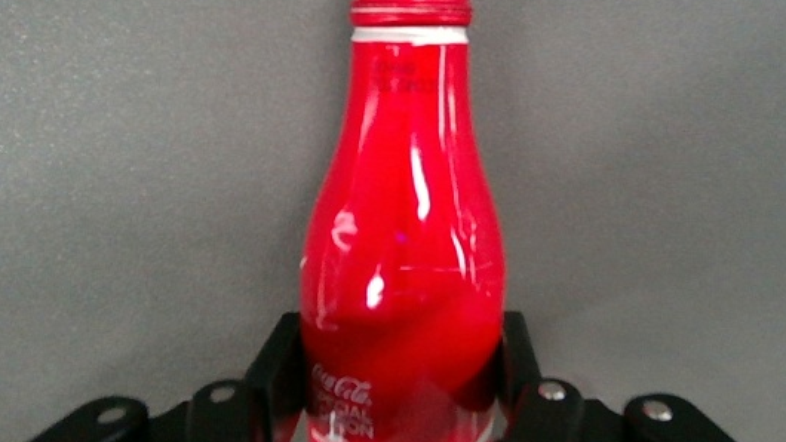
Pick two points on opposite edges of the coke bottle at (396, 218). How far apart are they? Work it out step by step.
Actual size ≈ 4.1 cm
Endpoints: (312, 218), (496, 218)
Size in the image = 496 - 312 = 184 px
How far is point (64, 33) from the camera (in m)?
0.148
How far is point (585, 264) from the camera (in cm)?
17.6
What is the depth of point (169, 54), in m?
0.152
